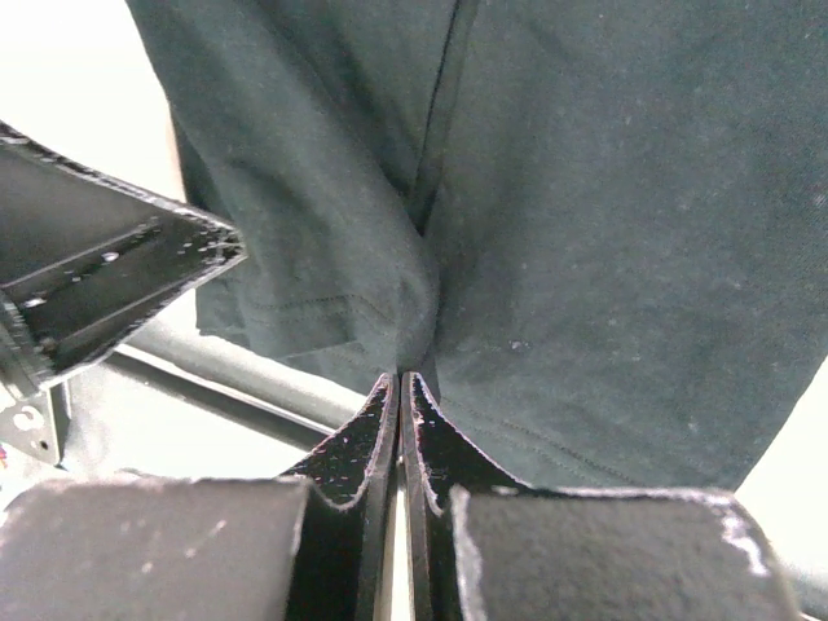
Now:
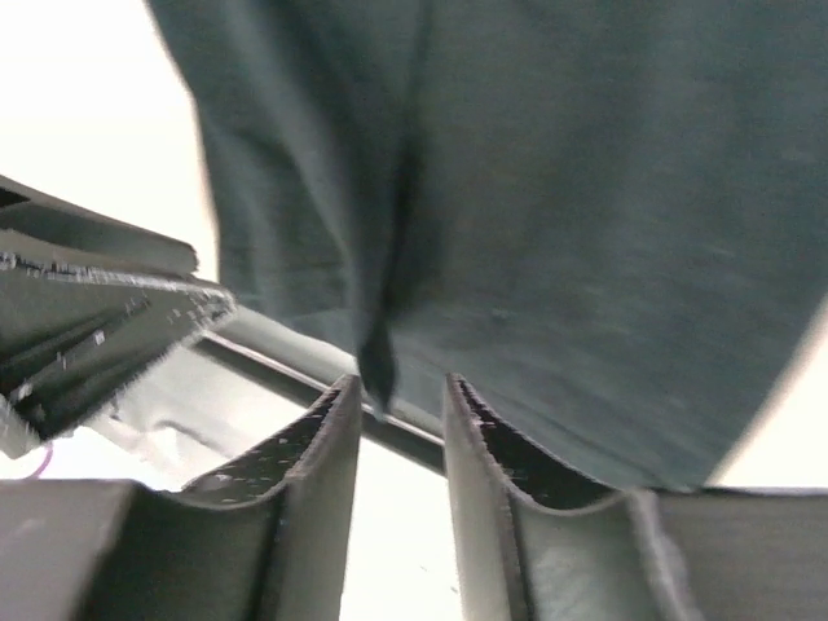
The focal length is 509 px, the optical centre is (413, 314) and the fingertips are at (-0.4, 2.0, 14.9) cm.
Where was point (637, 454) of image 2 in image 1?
[653, 478]
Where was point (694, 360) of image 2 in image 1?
[712, 387]
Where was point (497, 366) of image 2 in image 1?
[510, 397]
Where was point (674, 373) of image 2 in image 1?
[692, 400]
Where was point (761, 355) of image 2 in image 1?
[780, 381]
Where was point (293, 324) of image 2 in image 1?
[286, 361]
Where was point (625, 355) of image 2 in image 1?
[641, 383]
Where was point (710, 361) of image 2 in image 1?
[729, 388]
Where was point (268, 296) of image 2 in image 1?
[255, 331]
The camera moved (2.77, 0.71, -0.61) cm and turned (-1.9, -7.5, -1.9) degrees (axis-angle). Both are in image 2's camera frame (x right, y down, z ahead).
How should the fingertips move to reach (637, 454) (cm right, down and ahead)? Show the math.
Match in image 1: (653, 478)
Lens distortion: small
Without the rotation = (653, 478) rotated by (1.9, 7.5, 1.9) degrees = (731, 480)
Shift in x = 731 − 637 = 94 px
Pixels from centre = 731 − 413 = 318 px
Depth = (focal length × move right − pixels from centre × move ahead) ÷ shift = (509 × 2.77 − 318 × (-0.61)) ÷ 94 = (1409.93 − (-193.98)) ÷ 94 = 1603.91 ÷ 94 = 17.1 cm
Right of the camera = (x − centre x) × depth ÷ focal length = (637 − 413) × 17.1 ÷ 509 = 7.5 cm
Down from the camera = (y − centre y) × depth ÷ focal length = (454 − 314) × 17.1 ÷ 509 = 4.7 cm
From the fingertips = (right, down, depth) − fingertips = (7.5, 4.7, 17.1) − (-0.4, 2.0, 14.9) = (7.9, 2.7, 2.2) cm
Would the fingertips close on that exact spot? no
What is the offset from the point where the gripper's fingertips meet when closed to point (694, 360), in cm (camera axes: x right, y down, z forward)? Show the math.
Match in image 1: (712, 387)
Lens distortion: small
Without the rotation = (712, 387) rotated by (1.9, 7.5, 1.9) degrees = (805, 388)
Shift in x = 805 − 694 = 111 px
Pixels from centre = 805 − 413 = 392 px
Depth = (focal length × move right − pixels from centre × move ahead) ÷ shift = (509 × 2.77 − 392 × (-0.61)) ÷ 111 = (1409.93 − (-239.12)) ÷ 111 = 1649.05 ÷ 111 = 14.9 cm
Right of the camera = (x − centre x) × depth ÷ focal length = (694 − 413) × 14.9 ÷ 509 = 8.2 cm
Down from the camera = (y − centre y) × depth ÷ focal length = (360 − 314) × 14.9 ÷ 509 = 1.3 cm
From the fingertips = (right, down, depth) − fingertips = (8.2, 1.3, 14.9) − (-0.4, 2.0, 14.9) = (8.6, -0.7, 0.0) cm
Would the fingertips close on that exact spot? no
